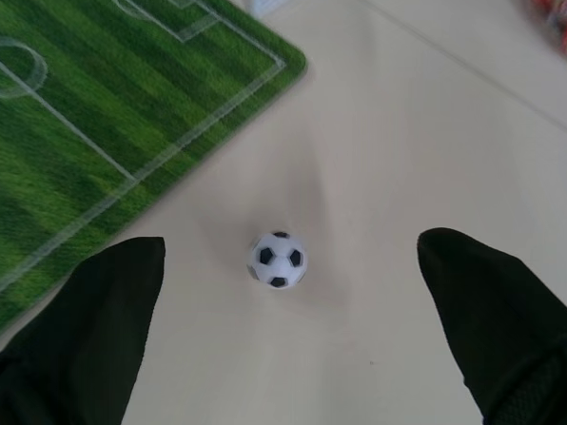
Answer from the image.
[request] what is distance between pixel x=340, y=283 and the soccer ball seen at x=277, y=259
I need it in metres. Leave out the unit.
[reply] 0.039
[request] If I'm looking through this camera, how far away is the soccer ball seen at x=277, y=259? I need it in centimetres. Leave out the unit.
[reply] 13.5
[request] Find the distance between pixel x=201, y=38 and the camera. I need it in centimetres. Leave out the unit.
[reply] 21.8
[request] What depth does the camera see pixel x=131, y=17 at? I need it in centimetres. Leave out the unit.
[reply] 21.7
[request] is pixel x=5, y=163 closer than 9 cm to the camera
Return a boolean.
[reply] false
